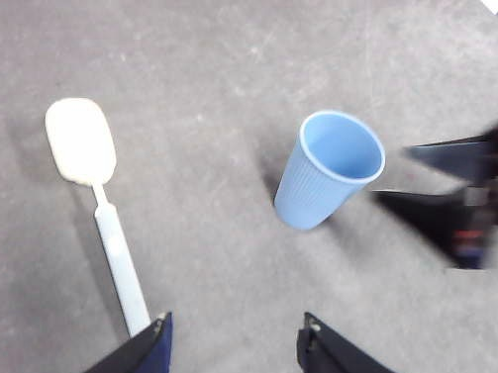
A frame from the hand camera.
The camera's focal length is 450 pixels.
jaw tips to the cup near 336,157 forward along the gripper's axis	34.0 centimetres
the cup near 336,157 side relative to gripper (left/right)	right
